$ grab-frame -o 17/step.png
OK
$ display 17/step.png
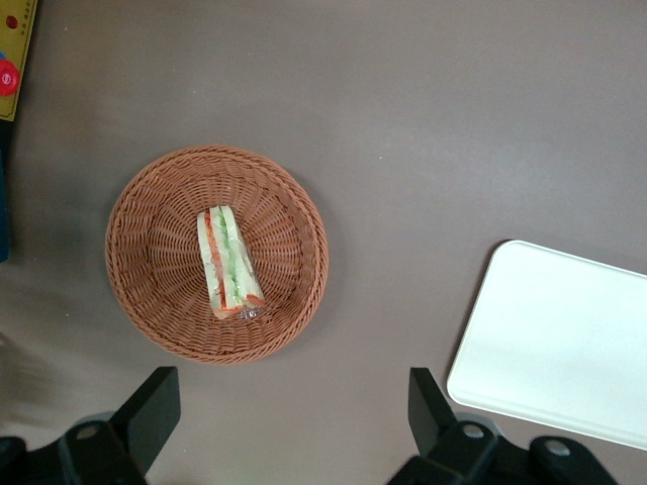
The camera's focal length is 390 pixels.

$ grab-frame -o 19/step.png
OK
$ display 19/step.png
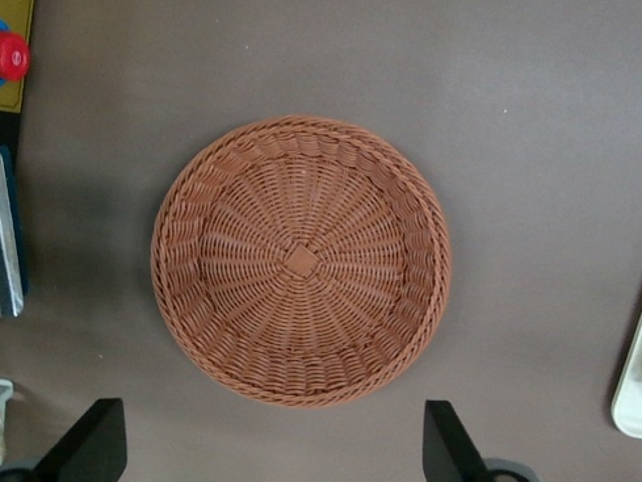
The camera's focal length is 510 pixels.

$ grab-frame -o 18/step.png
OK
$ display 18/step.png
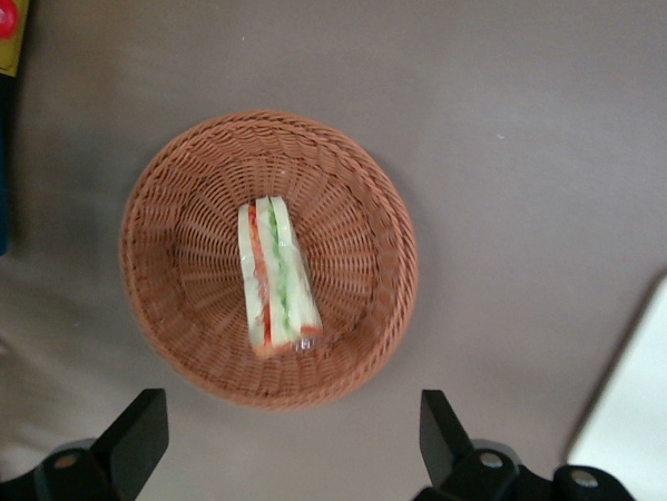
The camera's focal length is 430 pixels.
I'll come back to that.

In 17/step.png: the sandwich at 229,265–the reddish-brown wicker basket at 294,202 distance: 4.5 inches
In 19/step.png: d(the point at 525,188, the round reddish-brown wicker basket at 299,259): 9.7 inches
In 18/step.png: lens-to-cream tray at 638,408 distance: 17.6 inches
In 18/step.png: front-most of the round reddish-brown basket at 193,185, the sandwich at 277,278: the sandwich
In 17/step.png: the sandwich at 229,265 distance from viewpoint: 18.7 inches
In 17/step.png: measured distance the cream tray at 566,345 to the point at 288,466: 18.7 inches
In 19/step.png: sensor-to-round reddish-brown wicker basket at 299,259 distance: 21.1 inches
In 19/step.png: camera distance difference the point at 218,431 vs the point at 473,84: 3.4 inches
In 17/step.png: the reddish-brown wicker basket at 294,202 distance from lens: 19.8 inches
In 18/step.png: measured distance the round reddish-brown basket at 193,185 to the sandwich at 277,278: 6.0 inches
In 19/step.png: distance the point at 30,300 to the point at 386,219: 16.1 inches
